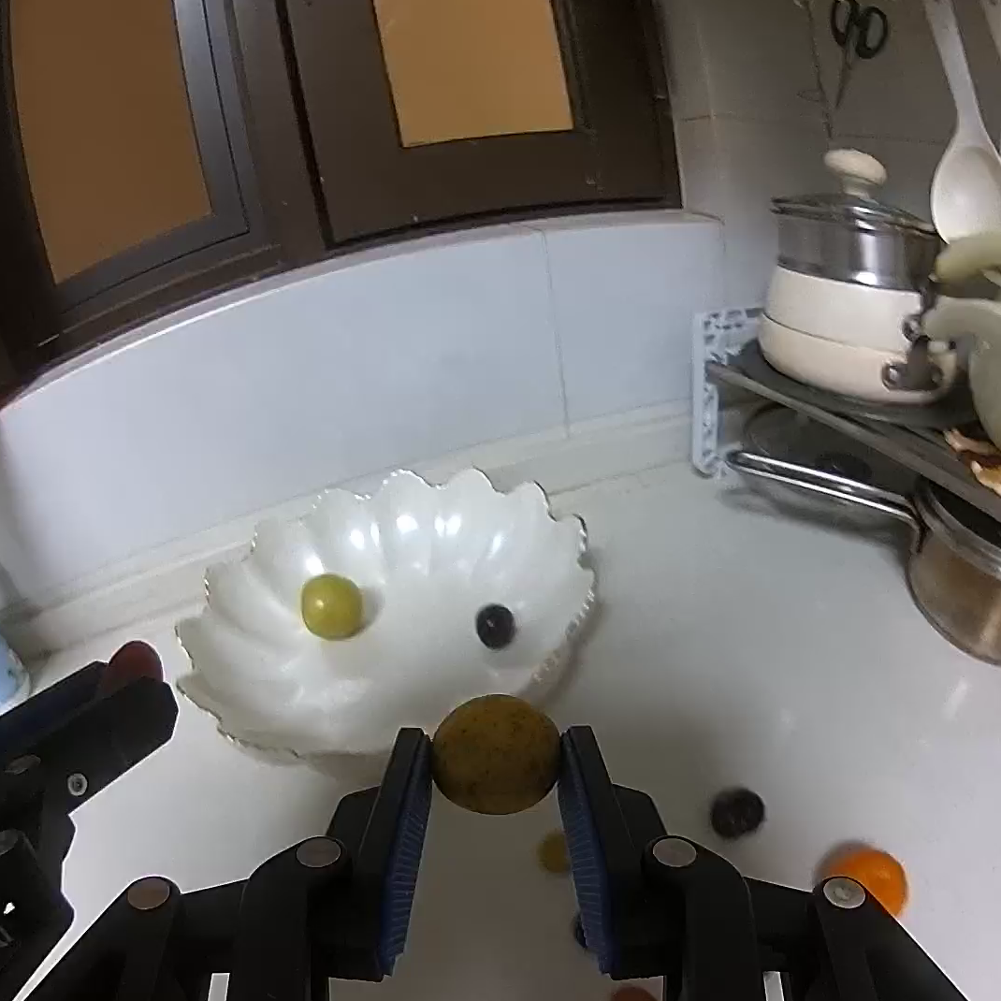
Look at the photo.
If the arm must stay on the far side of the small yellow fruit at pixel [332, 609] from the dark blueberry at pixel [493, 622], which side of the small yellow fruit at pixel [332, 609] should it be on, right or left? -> left
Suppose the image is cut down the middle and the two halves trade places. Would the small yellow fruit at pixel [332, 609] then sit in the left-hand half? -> no
